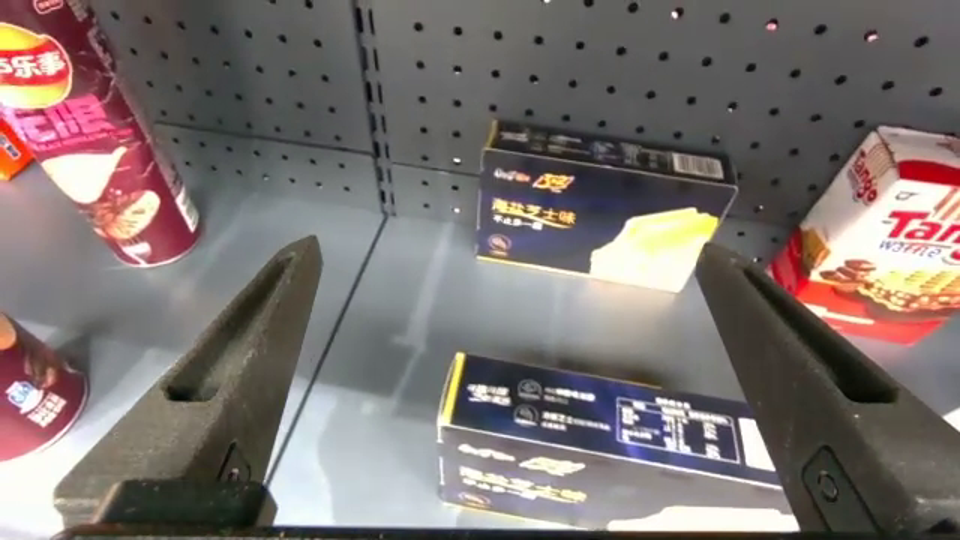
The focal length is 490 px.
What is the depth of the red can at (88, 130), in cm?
28.5
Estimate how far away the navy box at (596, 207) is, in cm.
32.1
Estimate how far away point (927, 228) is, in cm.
28.1
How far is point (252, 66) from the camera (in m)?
0.342
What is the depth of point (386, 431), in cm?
30.2
